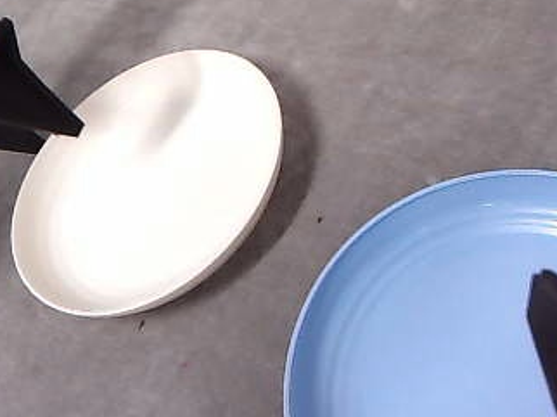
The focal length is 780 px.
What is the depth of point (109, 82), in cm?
57.0
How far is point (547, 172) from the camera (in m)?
0.369
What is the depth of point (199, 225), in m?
0.466
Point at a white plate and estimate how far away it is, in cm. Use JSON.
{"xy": [130, 211], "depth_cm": 50.8}
